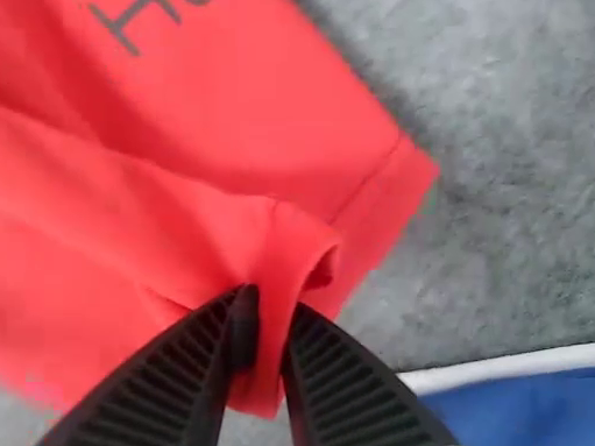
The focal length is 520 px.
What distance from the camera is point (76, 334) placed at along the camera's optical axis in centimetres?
16.5

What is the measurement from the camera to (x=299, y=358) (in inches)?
4.20

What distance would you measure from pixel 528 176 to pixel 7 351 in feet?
0.595

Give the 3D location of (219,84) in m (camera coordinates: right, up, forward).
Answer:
(-0.022, 0.040, 0.149)

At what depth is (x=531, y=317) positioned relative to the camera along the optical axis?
0.673ft

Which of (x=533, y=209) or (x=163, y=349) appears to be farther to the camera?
(x=533, y=209)

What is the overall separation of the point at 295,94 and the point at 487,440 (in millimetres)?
138

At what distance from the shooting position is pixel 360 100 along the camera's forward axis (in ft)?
0.511

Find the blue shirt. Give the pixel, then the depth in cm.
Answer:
[554, 425], 19.0 cm

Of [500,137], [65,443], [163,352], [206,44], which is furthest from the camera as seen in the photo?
[500,137]

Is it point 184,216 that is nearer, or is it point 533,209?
point 184,216

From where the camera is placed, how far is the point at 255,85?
150mm

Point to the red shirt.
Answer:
[125, 168]

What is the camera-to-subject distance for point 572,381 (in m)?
0.195

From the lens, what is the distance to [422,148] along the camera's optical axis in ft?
0.584

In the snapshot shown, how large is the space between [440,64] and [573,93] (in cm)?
4.8

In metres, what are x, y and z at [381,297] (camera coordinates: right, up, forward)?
(0.031, -0.028, 0.194)

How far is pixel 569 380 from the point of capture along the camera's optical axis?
0.643 feet
